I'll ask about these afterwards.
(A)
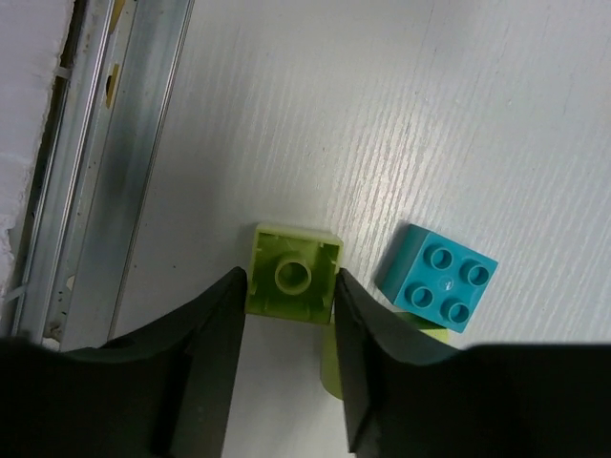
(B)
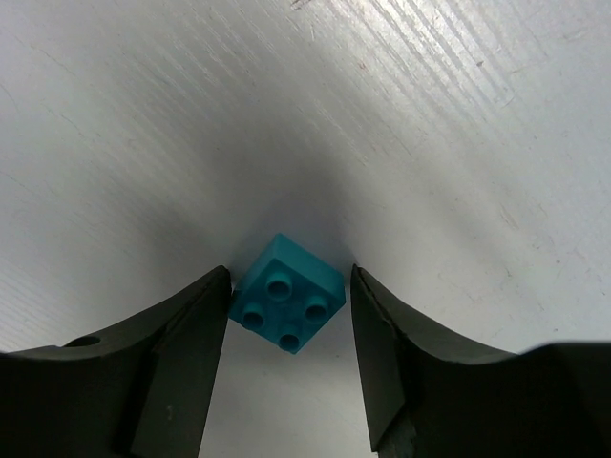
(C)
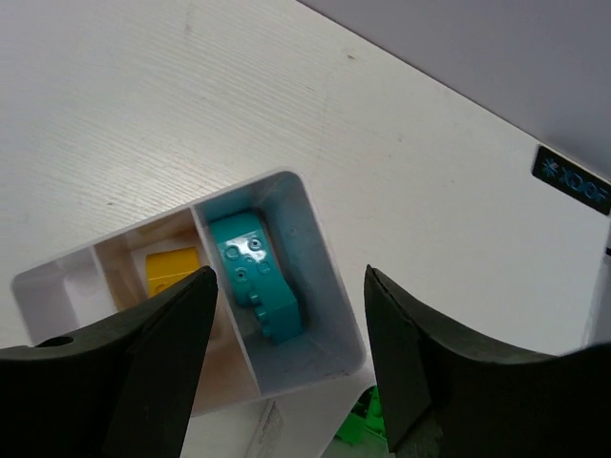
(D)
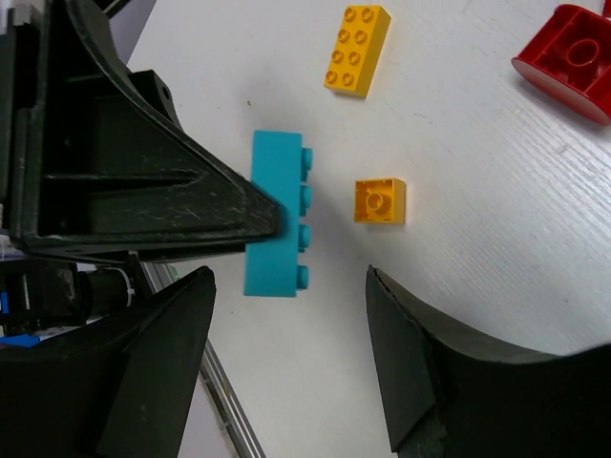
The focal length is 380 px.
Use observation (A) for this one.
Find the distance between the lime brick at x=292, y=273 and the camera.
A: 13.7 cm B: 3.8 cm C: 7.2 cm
A
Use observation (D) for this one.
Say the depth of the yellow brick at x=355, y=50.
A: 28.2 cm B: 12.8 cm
A
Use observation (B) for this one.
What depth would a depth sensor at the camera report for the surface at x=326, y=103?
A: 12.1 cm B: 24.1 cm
A
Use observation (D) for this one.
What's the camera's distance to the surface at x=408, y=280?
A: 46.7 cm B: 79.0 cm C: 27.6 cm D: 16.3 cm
C
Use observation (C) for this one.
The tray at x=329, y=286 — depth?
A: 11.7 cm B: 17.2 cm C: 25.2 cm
B
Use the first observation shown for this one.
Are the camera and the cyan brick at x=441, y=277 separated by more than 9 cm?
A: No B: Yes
B
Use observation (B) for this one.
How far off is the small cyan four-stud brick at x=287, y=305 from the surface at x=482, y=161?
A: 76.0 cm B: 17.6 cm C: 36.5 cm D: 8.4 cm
D
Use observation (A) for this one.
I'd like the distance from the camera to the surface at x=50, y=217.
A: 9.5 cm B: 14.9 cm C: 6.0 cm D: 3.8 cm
B
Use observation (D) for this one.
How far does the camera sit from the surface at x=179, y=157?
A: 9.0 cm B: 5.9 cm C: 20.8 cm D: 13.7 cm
D
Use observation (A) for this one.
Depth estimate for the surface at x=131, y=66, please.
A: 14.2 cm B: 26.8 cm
A
